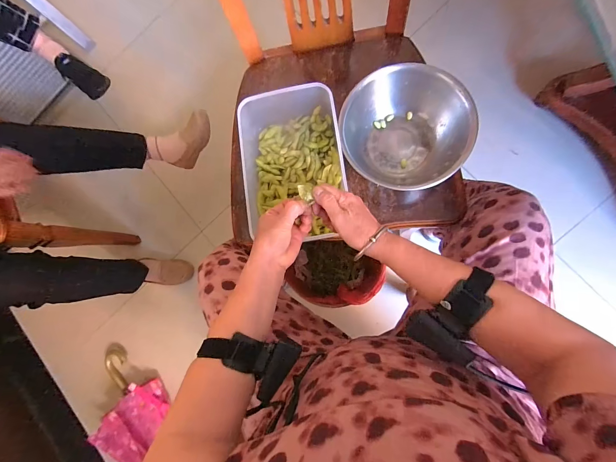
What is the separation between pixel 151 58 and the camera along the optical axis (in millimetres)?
1258

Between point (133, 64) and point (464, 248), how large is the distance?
4.853ft

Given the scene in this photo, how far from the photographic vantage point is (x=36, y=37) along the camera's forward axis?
95.1 cm

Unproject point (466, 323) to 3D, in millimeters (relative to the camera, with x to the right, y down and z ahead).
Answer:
(164, 96, 293)

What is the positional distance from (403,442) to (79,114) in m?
1.624

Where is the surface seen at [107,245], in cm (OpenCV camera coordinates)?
(-70.0, 4.9, 99.1)

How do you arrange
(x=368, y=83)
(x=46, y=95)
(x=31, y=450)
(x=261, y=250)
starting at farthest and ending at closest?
1. (x=46, y=95)
2. (x=31, y=450)
3. (x=368, y=83)
4. (x=261, y=250)

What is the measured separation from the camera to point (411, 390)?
27.8cm

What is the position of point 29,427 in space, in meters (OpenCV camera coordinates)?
(-0.980, 0.693, 1.000)

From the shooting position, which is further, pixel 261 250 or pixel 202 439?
pixel 261 250

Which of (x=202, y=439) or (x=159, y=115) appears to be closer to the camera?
(x=202, y=439)

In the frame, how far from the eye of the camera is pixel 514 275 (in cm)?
39.2

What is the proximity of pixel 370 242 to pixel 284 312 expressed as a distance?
0.221 meters

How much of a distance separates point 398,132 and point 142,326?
3.664 ft

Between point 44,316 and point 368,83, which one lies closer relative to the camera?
point 368,83

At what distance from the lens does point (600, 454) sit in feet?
0.590

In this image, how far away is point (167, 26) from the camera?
4.032 ft

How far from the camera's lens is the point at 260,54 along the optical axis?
605 mm

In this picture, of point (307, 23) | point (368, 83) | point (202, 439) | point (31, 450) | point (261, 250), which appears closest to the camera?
point (202, 439)

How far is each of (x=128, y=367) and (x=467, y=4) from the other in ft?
5.690

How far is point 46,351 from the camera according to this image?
103.0cm

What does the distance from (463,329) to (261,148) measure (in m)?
0.447

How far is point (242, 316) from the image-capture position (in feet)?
1.073
